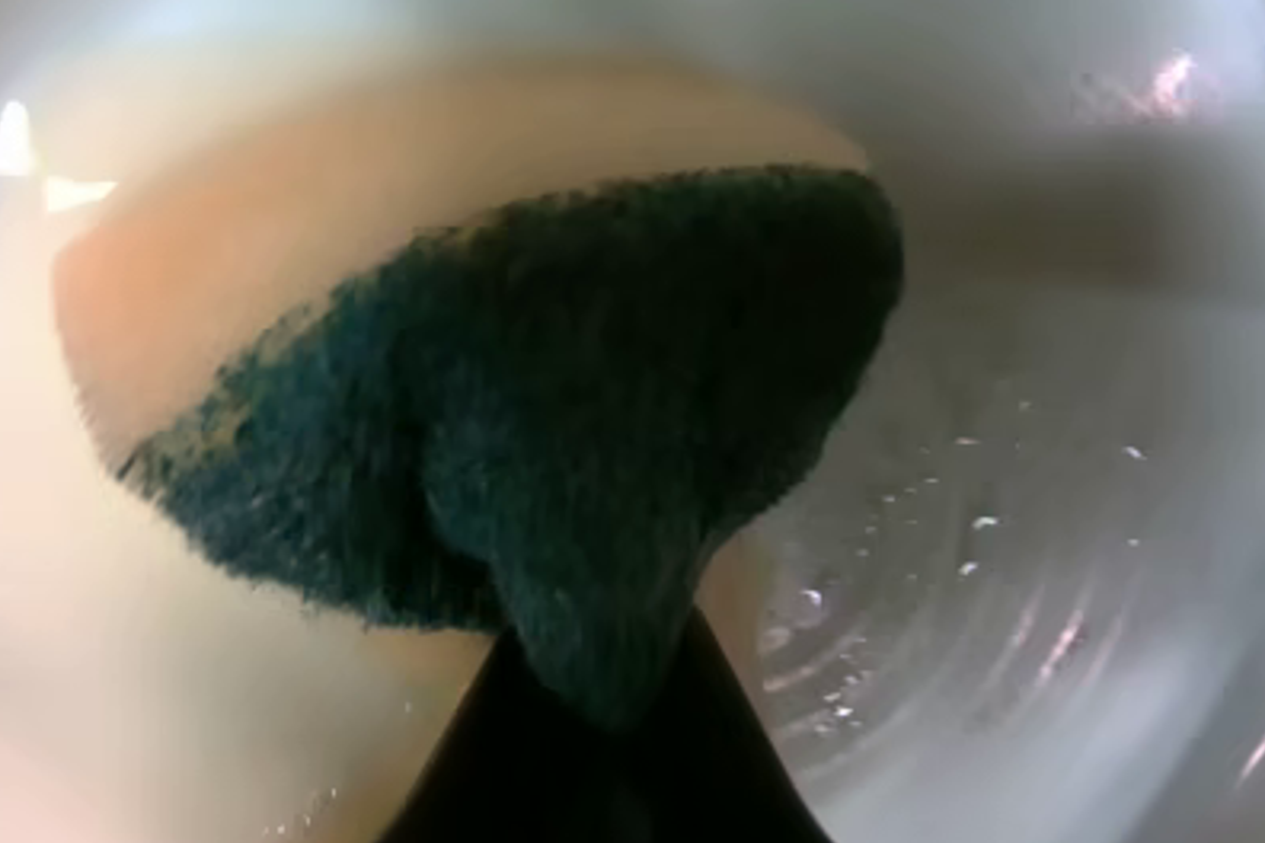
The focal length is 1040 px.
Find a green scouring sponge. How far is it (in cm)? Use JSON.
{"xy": [471, 333], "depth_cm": 7.7}
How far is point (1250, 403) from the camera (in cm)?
11.9
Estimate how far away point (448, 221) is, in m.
0.08
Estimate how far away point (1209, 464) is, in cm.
12.0
